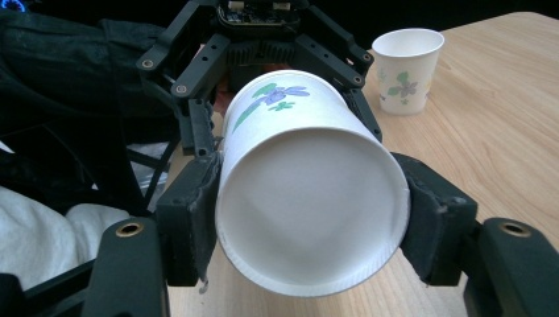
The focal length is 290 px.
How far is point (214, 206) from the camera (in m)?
0.081
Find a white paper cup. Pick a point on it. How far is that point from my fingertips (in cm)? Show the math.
Where the fingertips would meet: pixel (301, 175), depth ≈ 11.2 cm
White paper cup: pixel (313, 208), depth ≈ 7.6 cm
Ahead = object depth - fingertip depth = 7.6 - 11.2 = -3.6 cm
Right of the fingertips ≈ 0.0 cm
Down from the fingertips ≈ 0.7 cm
Total distance = sqrt(ahead^2 + right^2 + down^2) = sqrt((-3.6)^2 + 0.0^2 + 0.7^2) = 3.7 cm
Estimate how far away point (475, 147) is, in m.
0.285
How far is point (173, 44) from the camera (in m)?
0.153
